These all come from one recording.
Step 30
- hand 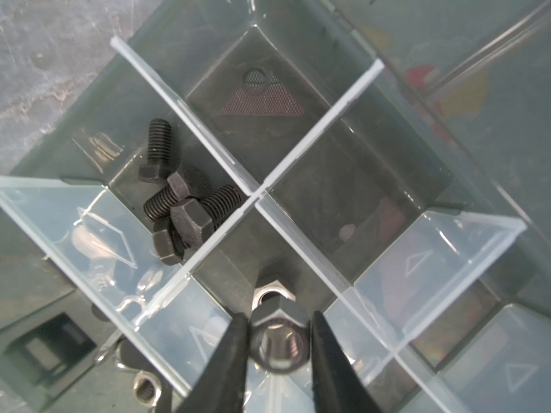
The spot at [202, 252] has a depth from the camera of 8cm.
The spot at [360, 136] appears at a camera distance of 13cm.
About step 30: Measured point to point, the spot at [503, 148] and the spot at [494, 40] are 6cm apart.
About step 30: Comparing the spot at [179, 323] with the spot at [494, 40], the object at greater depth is the spot at [494, 40].
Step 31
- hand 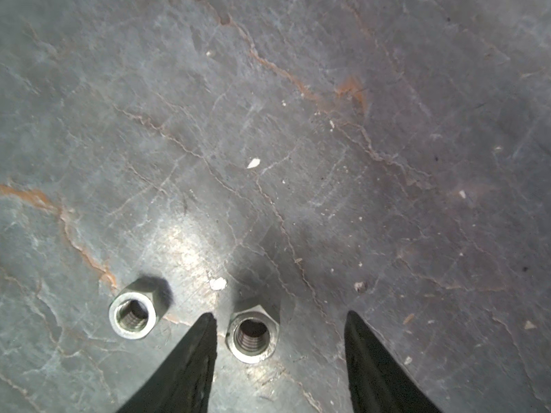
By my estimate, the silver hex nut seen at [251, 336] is 12cm from the camera.
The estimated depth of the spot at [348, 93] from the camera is 11cm.
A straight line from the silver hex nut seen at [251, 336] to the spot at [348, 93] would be 12cm long.
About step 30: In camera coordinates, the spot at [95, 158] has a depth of 12cm.
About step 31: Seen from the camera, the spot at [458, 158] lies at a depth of 11cm.
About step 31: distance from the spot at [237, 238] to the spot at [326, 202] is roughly 5cm
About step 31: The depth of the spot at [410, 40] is 11cm.
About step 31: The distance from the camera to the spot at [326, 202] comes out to 12cm.
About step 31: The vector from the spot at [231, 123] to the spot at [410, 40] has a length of 10cm.
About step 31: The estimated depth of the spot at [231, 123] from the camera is 11cm.
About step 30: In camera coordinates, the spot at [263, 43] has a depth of 13cm.
